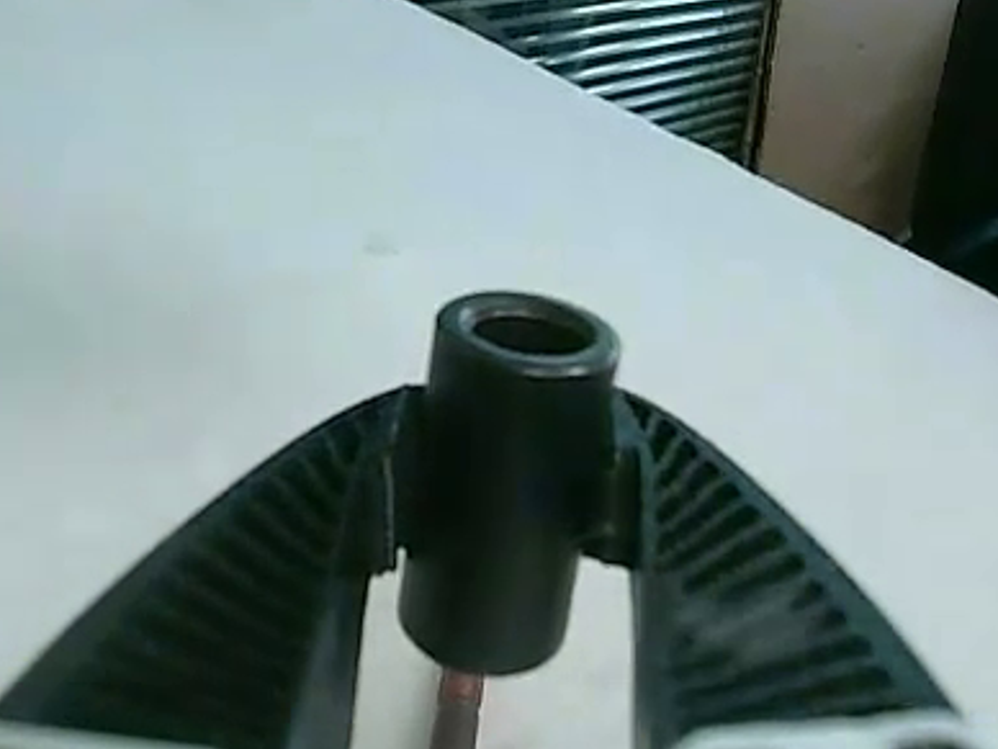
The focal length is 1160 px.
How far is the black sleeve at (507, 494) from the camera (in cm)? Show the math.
Real size ≈ 4.4 cm
Edge pixels: (499, 676), (518, 293)
Size in the image = sqrt((518 - 499)^2 + (676 - 293)^2) = 383 px
Depth = focal length * real size / size in the image = 1160 * 4.4 / 383 = 13.3 cm
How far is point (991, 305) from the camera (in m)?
0.530
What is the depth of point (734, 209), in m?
0.566
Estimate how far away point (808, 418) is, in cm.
41.6
